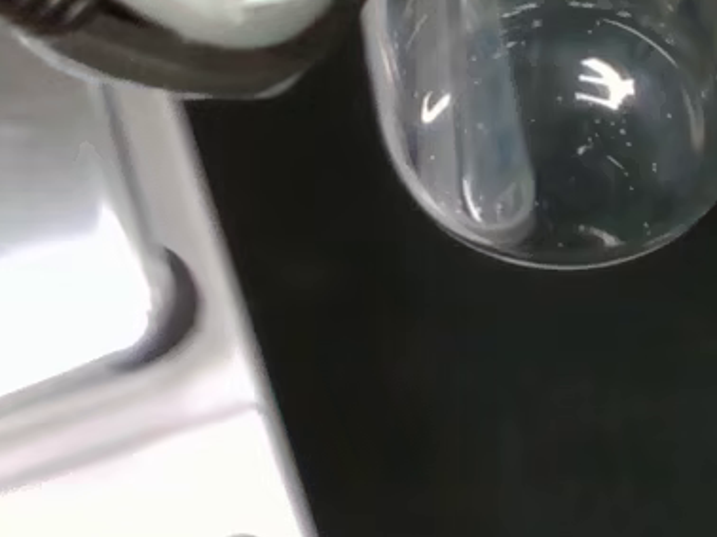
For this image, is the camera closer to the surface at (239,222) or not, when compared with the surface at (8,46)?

no

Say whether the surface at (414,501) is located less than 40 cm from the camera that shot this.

yes

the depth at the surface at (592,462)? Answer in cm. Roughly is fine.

about 26 cm

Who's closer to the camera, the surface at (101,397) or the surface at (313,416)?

the surface at (101,397)

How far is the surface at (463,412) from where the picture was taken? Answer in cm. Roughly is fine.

about 28 cm

